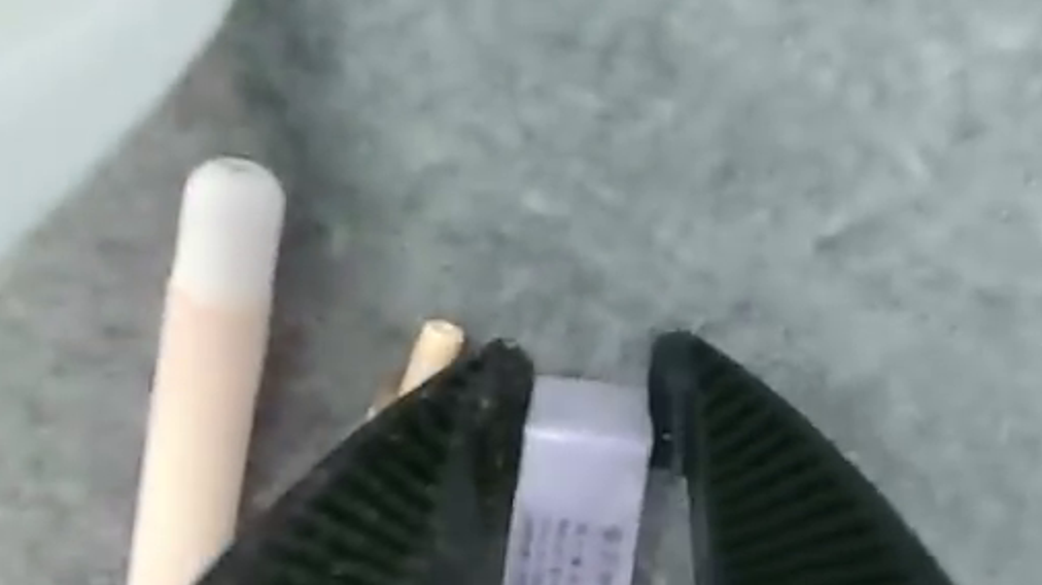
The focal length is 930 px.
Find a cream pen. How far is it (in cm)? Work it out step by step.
Pixel: (215, 363)
Endpoints: (150, 389), (254, 405)
Span in pixels = sqrt((254 - 150)^2 + (405 - 389)^2) = 105 px
True span ≈ 1.3 cm
Depth = focal length * true span / span in pixels = 930 * 1.3 / 105 = 11.5 cm
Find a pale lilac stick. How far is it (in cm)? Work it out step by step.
Pixel: (565, 571)
Endpoints: (504, 560), (630, 579)
Span in pixels = sqrt((630 - 504)^2 + (579 - 560)^2) = 127 px
True span ≈ 1.6 cm
Depth = focal length * true span / span in pixels = 930 * 1.6 / 127 = 11.7 cm
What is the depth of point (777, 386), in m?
0.125
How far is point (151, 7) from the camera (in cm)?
9.5
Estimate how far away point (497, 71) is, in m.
0.116
